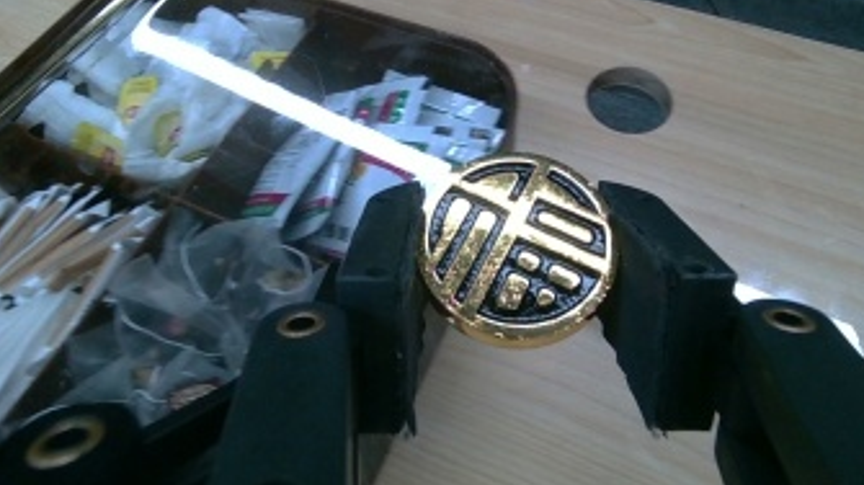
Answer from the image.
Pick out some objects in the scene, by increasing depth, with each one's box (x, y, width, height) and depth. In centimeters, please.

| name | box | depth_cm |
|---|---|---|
| clear plastic packet | [129, 348, 106, 75] | 21.4 |
| clear plastic packet | [54, 356, 83, 49] | 21.7 |
| clear plastic packet | [64, 322, 57, 65] | 22.2 |
| clear plastic packet | [113, 255, 135, 111] | 22.4 |
| clear plastic packet | [181, 219, 139, 116] | 22.8 |
| white paper-wrapped stick | [46, 237, 96, 116] | 23.8 |
| white paper-wrapped stick | [57, 206, 100, 62] | 24.4 |
| white paper-wrapped stick | [18, 212, 108, 69] | 25.2 |

